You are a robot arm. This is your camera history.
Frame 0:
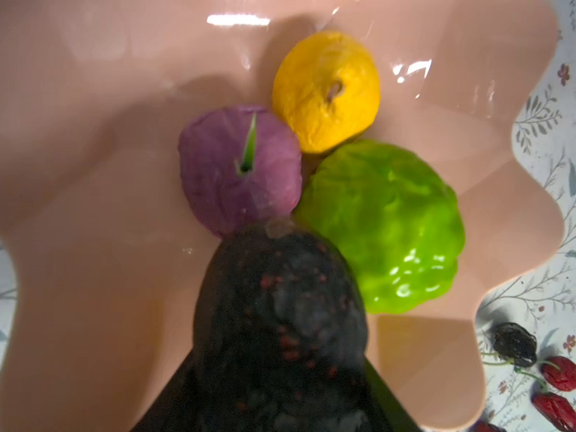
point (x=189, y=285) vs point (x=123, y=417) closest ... Point (x=123, y=417)
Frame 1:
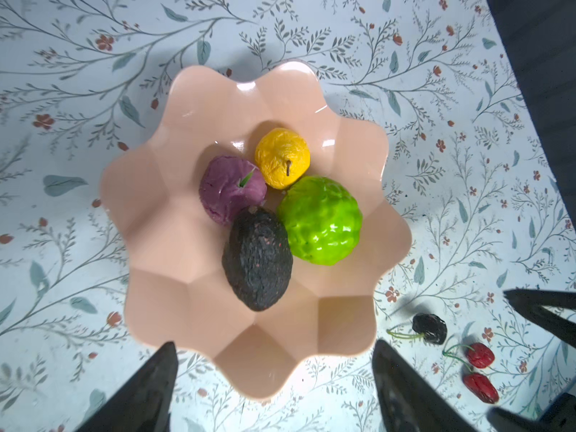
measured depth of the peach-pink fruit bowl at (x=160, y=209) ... 19.4 centimetres
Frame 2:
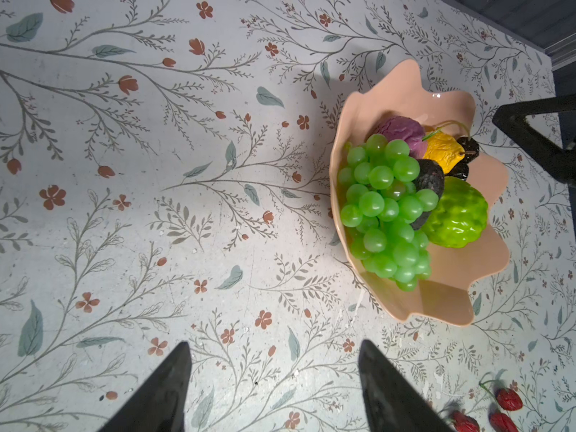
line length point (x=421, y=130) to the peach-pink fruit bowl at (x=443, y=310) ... 17.0 centimetres
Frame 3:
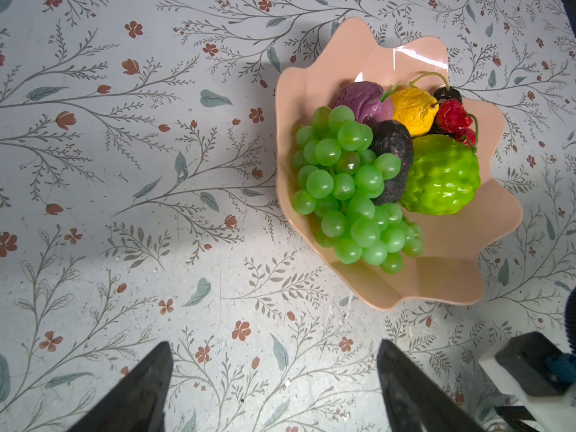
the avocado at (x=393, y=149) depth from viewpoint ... 19.3 centimetres
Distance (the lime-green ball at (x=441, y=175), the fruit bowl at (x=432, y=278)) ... 8.6 centimetres
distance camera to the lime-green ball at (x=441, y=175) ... 21.3 centimetres
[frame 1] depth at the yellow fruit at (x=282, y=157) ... 20.5 centimetres
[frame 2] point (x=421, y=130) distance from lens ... 25.0 centimetres
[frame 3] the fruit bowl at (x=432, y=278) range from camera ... 22.9 centimetres
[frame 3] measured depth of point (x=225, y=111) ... 24.6 centimetres
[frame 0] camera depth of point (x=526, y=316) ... 24.6 centimetres
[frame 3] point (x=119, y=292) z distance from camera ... 19.3 centimetres
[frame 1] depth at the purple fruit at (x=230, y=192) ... 18.9 centimetres
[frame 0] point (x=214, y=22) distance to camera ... 10.8 centimetres
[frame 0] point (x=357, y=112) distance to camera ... 10.7 centimetres
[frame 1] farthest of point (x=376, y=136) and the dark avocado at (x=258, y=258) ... Point (x=376, y=136)
